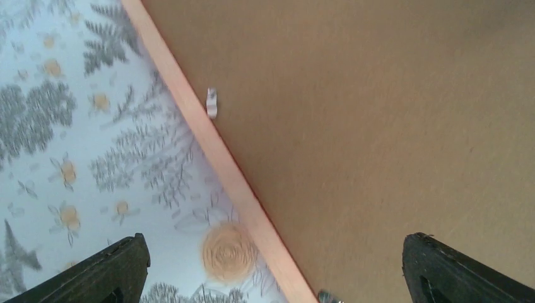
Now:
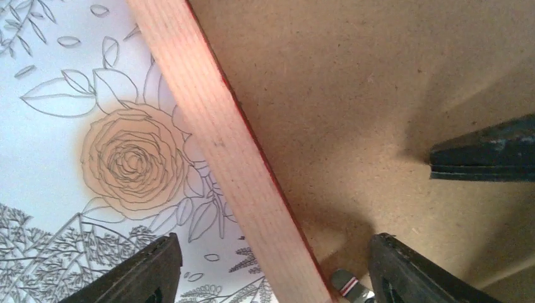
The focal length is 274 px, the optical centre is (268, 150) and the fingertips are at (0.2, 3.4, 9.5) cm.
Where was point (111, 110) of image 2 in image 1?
[216, 227]
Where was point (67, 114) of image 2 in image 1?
[195, 232]
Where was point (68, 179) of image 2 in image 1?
[196, 266]
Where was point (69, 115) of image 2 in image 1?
[196, 232]
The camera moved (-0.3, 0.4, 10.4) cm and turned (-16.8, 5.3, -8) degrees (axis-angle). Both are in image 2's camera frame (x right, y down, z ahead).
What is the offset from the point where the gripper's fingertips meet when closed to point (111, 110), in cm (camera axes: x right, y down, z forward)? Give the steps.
In image 1: (216, 227)
Lens distortion: small
With the camera's turn undone = (216, 227) rotated by (16.8, -5.3, 8) degrees = (187, 136)
Disparity in x = 187 - 111 = 76 px
Pixels from centre = 187 - 268 = -81 px
Depth = (focal length × move right - pixels from centre × move ahead) / disparity = (274 × (-0.3) - (-81) × 10.4) / 76 = (-82.2 - (-842.4)) / 76 = 760.2 / 76 = 10.0 cm
Right of the camera = (x - centre x) × depth / focal length = (111 - 268) × 10.0 / 274 = -5.7 cm
Down from the camera = (y - centre y) × depth / focal length = (110 - 150) × 10.0 / 274 = -1.5 cm
Offset = (right, down, depth) - fingertips = (-5.7, -1.5, 10.0) - (0.2, 3.4, 9.5) = (-5.9, -4.9, 0.5) cm
If I closed now, would that point be between the fingertips? no
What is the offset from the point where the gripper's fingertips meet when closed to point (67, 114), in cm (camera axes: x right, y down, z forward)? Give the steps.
In image 1: (195, 232)
Lens distortion: small
With the camera's turn undone = (195, 232) rotated by (16.8, -5.3, 8) degrees = (165, 138)
Disparity in x = 165 - 67 = 98 px
Pixels from centre = 165 - 268 = -103 px
Depth = (focal length × move right - pixels from centre × move ahead) / disparity = (274 × (-0.3) - (-103) × 10.4) / 98 = (-82.2 - (-1071.2)) / 98 = 989 / 98 = 10.1 cm
Right of the camera = (x - centre x) × depth / focal length = (67 - 268) × 10.1 / 274 = -7.4 cm
Down from the camera = (y - centre y) × depth / focal length = (114 - 150) × 10.1 / 274 = -1.3 cm
Offset = (right, down, depth) - fingertips = (-7.4, -1.3, 10.1) - (0.2, 3.4, 9.5) = (-7.6, -4.7, 0.6) cm
If I closed now, would that point be between the fingertips? no
